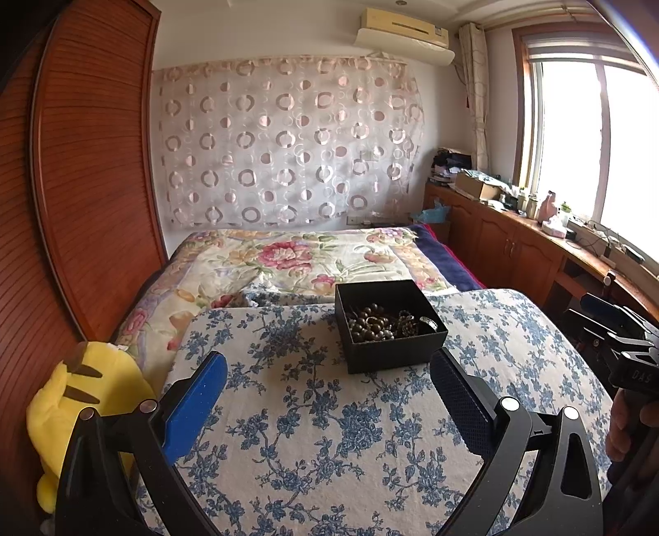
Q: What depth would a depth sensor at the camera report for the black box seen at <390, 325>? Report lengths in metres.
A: 0.35 m.
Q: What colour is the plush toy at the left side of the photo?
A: Yellow
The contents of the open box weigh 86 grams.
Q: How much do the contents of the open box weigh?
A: The contents of the open box weigh 86 grams.
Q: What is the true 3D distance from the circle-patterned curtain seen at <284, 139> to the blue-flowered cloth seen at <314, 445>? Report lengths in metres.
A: 2.07 m.
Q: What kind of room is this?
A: A bedroom
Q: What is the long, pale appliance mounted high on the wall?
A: An air conditioner
